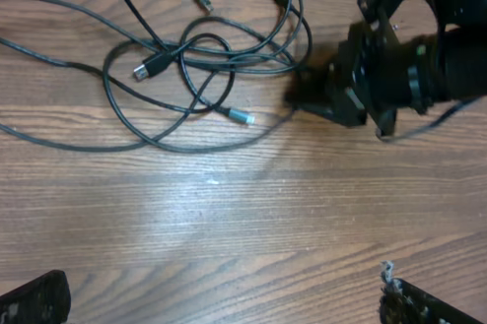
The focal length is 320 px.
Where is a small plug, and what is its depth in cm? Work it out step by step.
Pixel: (157, 62)
Edge pixels: (134, 76), (171, 55)
Size in the image = √((171 − 134)² + (76 − 55)²) = 43 px
Actual size ≈ 4.5 cm
Depth = focal length × actual size ÷ size in the image = 320 × 4.5 ÷ 43 = 33.5 cm
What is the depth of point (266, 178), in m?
0.355
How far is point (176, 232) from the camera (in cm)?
32.4
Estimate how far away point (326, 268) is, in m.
0.361
